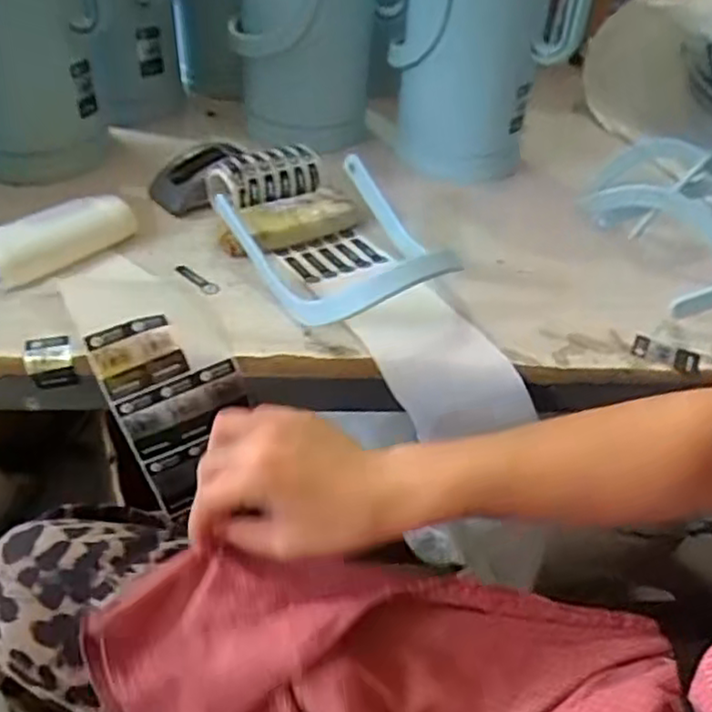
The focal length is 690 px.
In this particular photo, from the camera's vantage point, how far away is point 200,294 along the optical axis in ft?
1.991

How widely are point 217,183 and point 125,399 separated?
26.1 centimetres

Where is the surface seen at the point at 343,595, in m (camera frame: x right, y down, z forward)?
(-0.008, 0.148, 0.431)

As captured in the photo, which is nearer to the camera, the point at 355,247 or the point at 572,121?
the point at 355,247

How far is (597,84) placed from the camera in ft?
3.332

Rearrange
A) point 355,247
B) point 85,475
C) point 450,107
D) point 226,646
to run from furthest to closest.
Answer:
1. point 85,475
2. point 450,107
3. point 355,247
4. point 226,646

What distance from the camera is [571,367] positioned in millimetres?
579

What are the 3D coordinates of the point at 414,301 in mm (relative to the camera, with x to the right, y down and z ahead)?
(50, -46, 591)

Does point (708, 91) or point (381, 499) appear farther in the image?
point (708, 91)

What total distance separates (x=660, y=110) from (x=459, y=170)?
455 millimetres

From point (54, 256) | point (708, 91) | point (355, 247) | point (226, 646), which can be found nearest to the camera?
point (226, 646)

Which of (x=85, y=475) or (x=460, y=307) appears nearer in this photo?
(x=460, y=307)

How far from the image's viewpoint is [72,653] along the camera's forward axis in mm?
413

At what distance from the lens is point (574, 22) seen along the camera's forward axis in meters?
0.722

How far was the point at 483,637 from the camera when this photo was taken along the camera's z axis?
1.486ft

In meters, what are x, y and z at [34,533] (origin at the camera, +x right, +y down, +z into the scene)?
(-0.209, 0.115, 0.449)

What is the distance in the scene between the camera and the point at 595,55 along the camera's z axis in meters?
0.981

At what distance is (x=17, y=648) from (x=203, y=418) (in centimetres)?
20.3

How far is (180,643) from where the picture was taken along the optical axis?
0.409m

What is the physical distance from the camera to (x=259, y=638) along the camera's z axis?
0.411 meters

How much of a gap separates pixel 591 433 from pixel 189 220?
0.443m

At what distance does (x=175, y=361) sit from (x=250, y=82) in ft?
1.507

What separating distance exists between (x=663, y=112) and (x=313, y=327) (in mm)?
792
